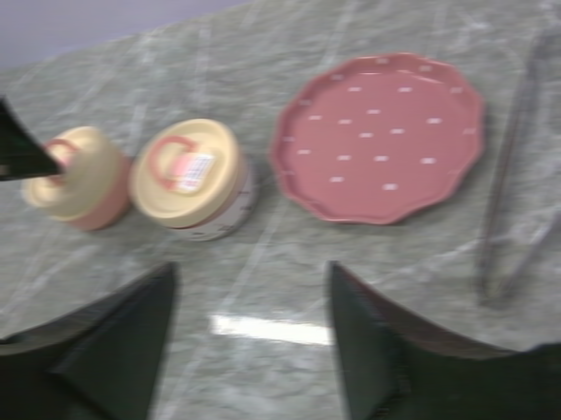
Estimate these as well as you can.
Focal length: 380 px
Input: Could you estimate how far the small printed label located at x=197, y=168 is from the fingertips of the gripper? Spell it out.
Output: Two hundred twenty-nine millimetres.
